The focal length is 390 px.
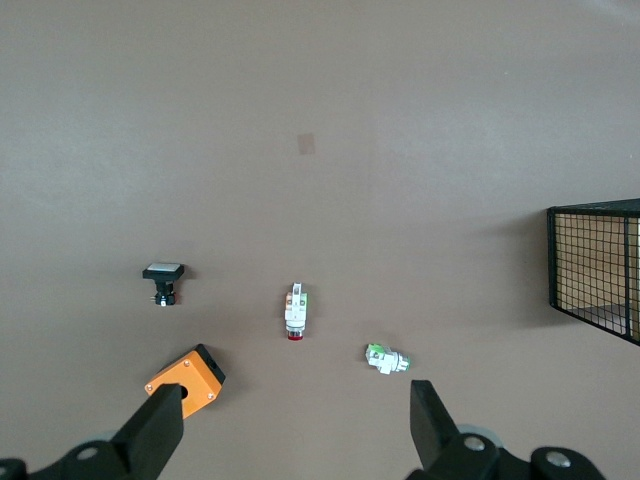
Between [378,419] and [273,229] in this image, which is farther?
[378,419]

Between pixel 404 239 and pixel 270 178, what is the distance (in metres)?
0.22

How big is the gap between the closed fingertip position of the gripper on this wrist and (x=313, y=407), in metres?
0.50

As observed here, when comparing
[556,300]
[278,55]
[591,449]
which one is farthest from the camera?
[591,449]

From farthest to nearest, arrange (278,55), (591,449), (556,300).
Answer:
(591,449) > (556,300) > (278,55)

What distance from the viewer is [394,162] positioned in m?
0.58

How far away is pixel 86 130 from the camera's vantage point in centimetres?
56.1

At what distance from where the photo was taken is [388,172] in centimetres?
57.8

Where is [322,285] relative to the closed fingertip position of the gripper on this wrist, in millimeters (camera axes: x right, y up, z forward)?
(9, -1, 433)

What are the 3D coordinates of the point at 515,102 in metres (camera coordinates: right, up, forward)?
(0.285, 0.210, 0.570)

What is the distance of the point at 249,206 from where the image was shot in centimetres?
58.0

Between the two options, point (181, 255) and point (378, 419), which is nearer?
point (181, 255)

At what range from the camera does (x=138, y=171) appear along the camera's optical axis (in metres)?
0.57

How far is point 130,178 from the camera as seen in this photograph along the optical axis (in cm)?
57.1

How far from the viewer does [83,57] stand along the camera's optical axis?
54.8cm

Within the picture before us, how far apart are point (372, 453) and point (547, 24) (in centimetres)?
71.1

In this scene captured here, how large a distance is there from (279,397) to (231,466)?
0.14m

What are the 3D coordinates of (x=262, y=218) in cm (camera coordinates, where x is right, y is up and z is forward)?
(-9.1, 3.9, 58.2)

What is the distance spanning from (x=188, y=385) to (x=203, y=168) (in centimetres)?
31.2

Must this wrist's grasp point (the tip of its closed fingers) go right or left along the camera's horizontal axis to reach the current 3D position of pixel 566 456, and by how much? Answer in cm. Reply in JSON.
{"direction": "right", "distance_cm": 7.0}

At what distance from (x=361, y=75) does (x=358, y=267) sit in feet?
0.93

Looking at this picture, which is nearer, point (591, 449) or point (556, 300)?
point (556, 300)

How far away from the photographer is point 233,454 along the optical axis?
2.061 feet

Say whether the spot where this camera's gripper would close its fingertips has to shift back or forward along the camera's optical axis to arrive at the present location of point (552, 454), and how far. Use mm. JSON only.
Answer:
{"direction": "back", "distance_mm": 66}

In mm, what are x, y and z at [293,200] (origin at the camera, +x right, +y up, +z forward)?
(-44, 65, 580)

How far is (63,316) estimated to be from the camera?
59.3 centimetres

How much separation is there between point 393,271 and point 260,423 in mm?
325
